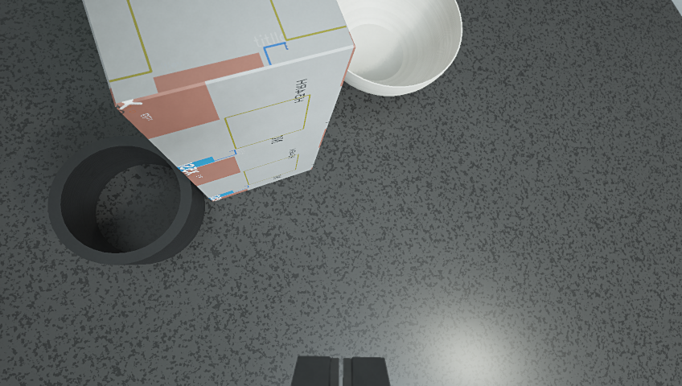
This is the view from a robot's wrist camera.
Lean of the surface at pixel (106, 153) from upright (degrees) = 1°
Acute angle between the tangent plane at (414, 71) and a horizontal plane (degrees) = 41°
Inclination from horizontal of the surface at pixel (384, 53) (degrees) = 0°
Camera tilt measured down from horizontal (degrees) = 75°
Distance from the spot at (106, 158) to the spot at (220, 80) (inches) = 7.4 inches
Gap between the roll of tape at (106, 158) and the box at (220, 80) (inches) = 0.2 inches
